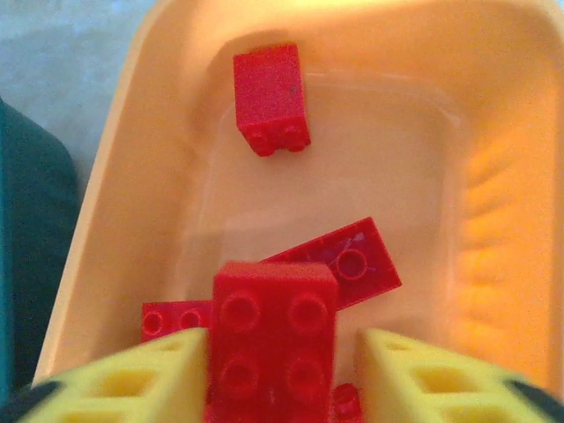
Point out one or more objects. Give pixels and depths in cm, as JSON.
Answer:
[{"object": "orange tub", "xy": [493, 220], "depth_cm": 14.2}, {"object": "red brick", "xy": [273, 308], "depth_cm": 8.4}]

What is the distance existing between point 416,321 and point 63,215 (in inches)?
7.09

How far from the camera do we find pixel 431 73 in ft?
0.552

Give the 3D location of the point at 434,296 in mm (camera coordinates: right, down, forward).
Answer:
(71, 38, 159)

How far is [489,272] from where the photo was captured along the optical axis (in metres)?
0.139

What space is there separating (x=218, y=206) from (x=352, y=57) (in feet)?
0.335

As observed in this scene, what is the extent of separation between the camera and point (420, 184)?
17.1 cm

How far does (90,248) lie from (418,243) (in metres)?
0.141

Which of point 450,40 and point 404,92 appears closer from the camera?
point 450,40

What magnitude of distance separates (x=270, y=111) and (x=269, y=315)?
102 millimetres

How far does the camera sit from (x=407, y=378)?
2.56 inches

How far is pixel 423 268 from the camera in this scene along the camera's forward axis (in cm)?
16.3

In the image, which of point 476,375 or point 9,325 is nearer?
point 476,375

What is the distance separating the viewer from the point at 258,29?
0.163m

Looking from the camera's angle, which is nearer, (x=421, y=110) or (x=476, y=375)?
(x=476, y=375)

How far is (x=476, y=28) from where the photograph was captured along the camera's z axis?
0.135 m

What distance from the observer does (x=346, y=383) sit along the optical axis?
0.152 meters

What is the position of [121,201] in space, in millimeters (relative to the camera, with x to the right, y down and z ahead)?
(-64, -6, 138)
